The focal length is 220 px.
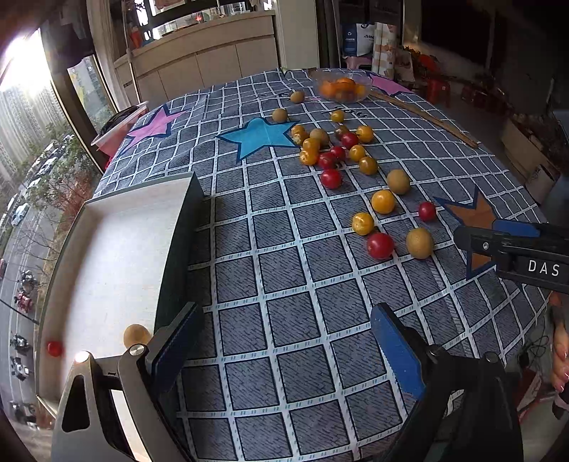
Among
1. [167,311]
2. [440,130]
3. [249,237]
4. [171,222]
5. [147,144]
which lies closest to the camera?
[167,311]

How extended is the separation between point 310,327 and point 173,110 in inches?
24.00

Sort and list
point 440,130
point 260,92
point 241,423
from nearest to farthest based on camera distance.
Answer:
point 241,423, point 440,130, point 260,92

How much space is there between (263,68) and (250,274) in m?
1.709

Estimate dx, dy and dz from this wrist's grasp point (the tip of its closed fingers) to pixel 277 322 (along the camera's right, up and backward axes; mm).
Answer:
(-7, -25, -26)

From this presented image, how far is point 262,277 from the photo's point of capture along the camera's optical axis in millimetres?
178

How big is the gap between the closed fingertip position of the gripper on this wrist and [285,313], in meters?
0.035

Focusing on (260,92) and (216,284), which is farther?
(260,92)

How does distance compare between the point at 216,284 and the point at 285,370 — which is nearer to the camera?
the point at 285,370

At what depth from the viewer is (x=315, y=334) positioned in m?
0.149

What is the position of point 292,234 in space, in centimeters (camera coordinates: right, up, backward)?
(0.5, 0.7, -19.9)

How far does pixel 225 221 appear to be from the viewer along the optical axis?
214 mm

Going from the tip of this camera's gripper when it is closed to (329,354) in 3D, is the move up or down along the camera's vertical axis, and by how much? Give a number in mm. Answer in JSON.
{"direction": "down", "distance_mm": 45}

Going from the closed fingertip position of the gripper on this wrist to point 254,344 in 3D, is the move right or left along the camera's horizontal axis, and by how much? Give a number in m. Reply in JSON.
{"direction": "left", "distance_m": 0.023}

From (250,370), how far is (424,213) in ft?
0.684

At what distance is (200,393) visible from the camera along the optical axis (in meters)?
0.127

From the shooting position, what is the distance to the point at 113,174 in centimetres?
31.4

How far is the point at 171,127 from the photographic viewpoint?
0.380 m

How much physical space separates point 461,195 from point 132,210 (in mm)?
429

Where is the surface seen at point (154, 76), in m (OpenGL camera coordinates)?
(-0.934, 1.176, -0.993)

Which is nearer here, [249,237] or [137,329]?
[137,329]

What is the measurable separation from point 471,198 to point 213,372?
339 mm

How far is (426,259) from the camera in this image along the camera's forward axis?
17.0cm

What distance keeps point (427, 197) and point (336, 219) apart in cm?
11.8

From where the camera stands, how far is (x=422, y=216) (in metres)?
0.189

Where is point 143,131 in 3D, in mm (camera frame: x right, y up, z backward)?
(-356, 278, -409)

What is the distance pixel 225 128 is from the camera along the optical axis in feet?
1.100
